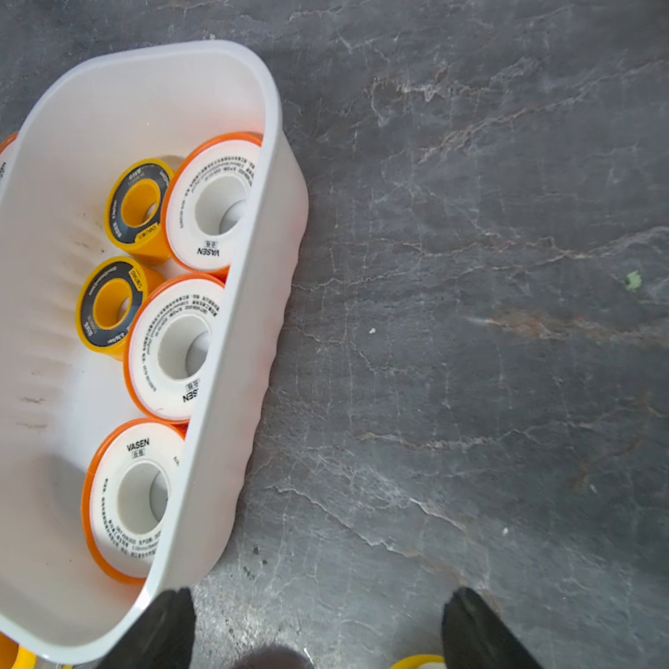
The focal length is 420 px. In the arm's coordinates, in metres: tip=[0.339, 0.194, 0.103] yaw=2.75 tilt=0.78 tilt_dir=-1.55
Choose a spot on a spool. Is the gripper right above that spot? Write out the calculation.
Spool: pixel (214, 179)
Going straight down, the gripper lands at: (398, 549)
Offset right in the picture ~ -0.084 m
Offset up in the picture ~ 0.170 m
Picture right, in the arm's axes = (cos(yaw), sin(yaw)) = (cos(2.75), sin(2.75)) = (-0.924, 0.382)
Picture up, in the arm's axes = (-sin(yaw), cos(yaw)) = (-0.382, -0.924)
Move = offset right * picture right + offset up * picture up = -0.084 * (-0.924, 0.382) + 0.170 * (-0.382, -0.924) = (0.013, -0.189) m
Target = tip + move = (0.339, 0.194) + (0.013, -0.189) = (0.352, 0.005) m
Length of the move = sqrt(0.013**2 + (-0.189)**2) = 0.189 m
Lined up (within 0.02 m)? 0.189 >= 0.02, so no
